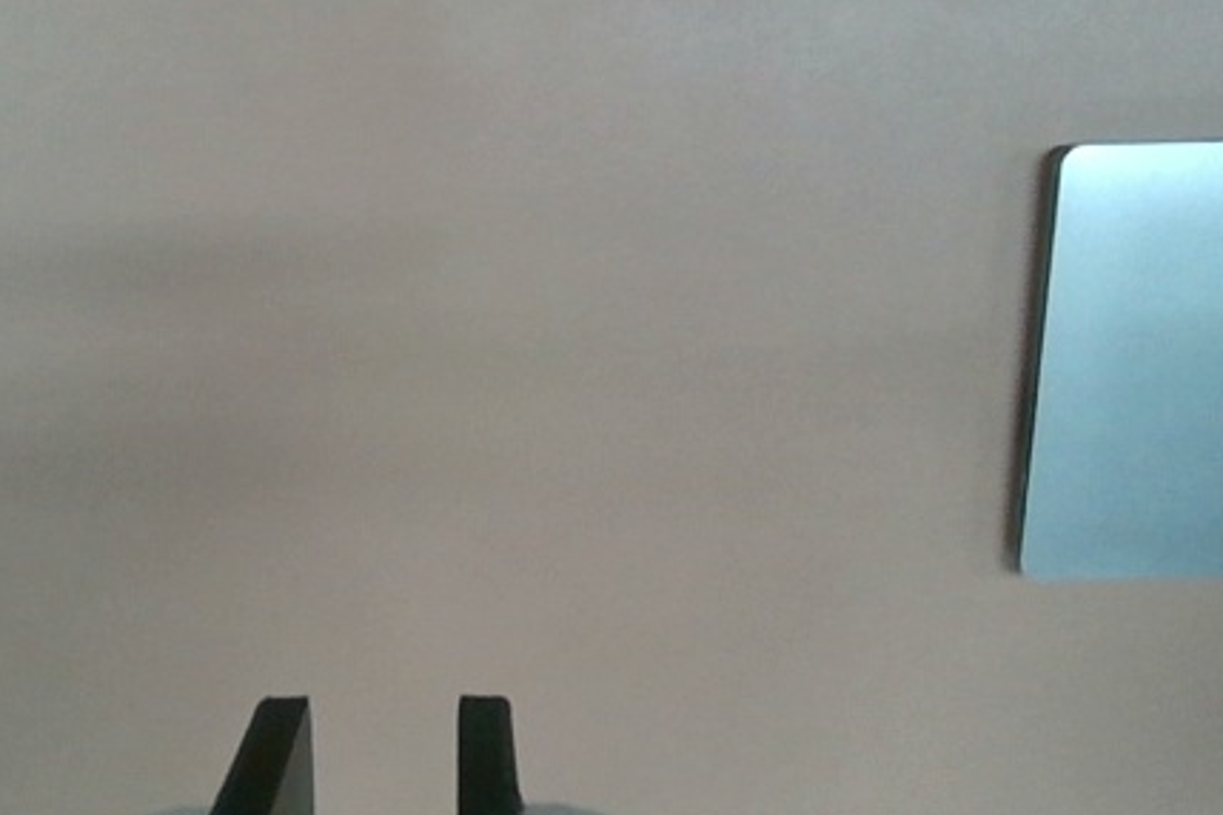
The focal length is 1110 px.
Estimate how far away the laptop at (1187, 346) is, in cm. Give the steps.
True size: about 21.1 cm
Edge pixels: (1187, 141), (1187, 574)
Size in the image = 574 - 141 = 433 px
Depth = focal length * true size / size in the image = 1110 * 21.1 / 433 = 54.1 cm
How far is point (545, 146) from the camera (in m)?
0.50
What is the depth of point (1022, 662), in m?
0.56
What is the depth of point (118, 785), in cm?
58.3
